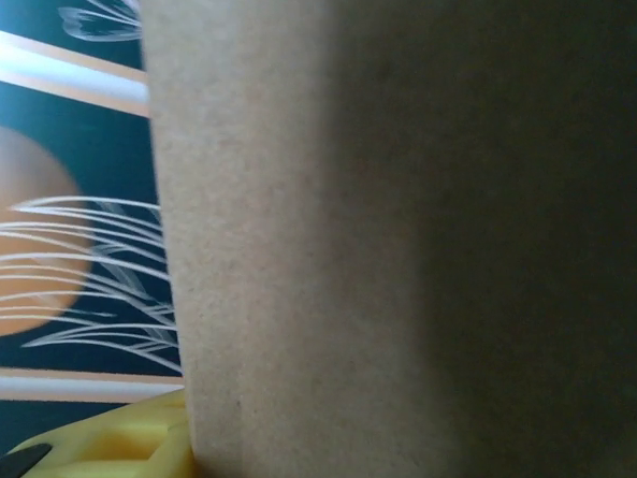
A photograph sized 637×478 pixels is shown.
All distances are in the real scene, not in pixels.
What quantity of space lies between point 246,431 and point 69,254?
46.5 cm

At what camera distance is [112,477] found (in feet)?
0.19

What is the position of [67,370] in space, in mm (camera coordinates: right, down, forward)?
(-296, 154, 495)

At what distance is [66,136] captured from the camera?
0.42 m

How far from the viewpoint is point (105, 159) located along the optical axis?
17.18 inches

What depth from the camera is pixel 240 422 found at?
68 millimetres

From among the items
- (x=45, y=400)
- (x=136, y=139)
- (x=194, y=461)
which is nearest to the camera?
(x=194, y=461)

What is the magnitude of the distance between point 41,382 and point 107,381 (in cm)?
7.1

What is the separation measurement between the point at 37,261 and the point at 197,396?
475 millimetres

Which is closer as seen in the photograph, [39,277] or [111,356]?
[39,277]

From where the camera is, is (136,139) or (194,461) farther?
(136,139)

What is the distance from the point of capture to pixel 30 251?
44.5cm

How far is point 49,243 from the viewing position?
447 mm

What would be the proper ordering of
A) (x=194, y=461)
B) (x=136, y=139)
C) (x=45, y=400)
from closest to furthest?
(x=194, y=461)
(x=136, y=139)
(x=45, y=400)

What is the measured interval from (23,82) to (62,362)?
30.7 centimetres

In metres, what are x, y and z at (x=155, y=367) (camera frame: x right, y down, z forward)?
(-0.203, 0.160, 0.525)

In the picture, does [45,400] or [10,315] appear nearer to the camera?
[10,315]

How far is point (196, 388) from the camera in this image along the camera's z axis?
0.07m

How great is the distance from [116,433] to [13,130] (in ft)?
1.47

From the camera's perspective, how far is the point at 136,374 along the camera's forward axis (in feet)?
1.71

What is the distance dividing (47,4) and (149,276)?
28.0cm

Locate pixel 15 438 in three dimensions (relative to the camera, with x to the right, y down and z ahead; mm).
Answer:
(-364, 240, 505)

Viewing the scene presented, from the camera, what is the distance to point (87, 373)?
0.50 metres
